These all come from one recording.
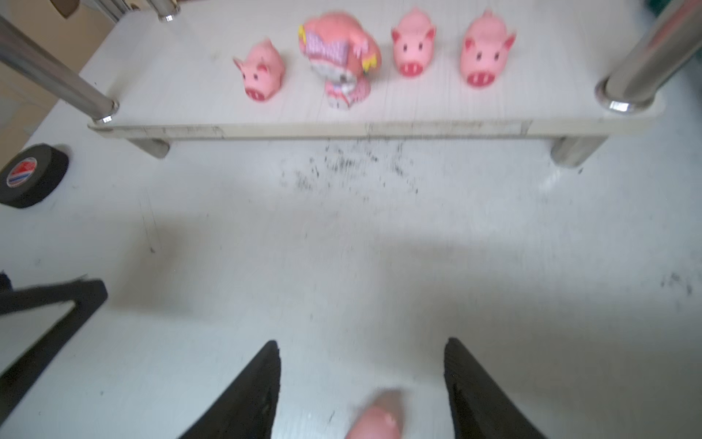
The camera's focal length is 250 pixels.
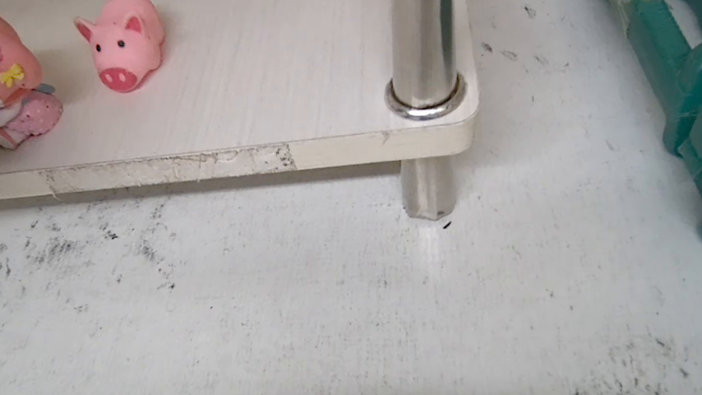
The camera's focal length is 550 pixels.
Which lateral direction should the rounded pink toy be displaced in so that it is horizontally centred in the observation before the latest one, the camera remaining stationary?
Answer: left
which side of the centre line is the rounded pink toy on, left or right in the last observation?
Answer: left
